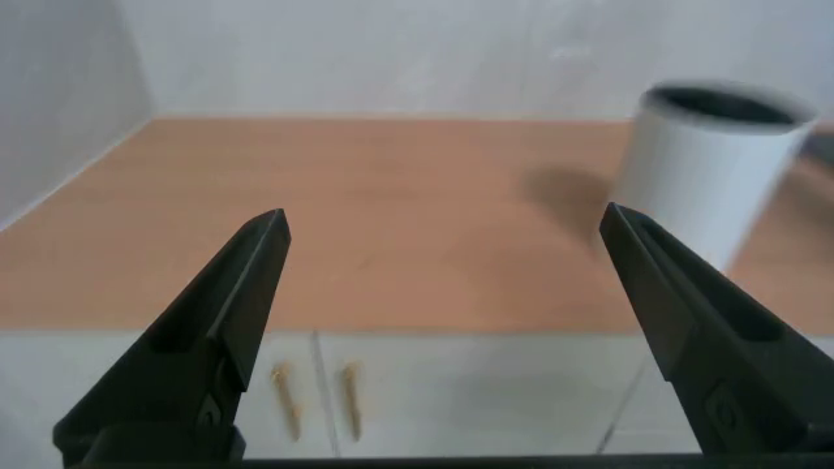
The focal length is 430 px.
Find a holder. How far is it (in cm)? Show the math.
Position in the image: (705, 164)
Endpoints: (638, 114), (771, 193)
Size in pixels = √((771 − 638)² + (193 − 114)²) = 155 px
Physical size ≈ 15.3 cm
Depth = focal length × physical size / size in pixels = 430 × 15.3 / 155 = 42.4 cm
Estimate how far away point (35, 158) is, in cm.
62.9
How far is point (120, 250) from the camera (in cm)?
53.8
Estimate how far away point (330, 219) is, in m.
0.61
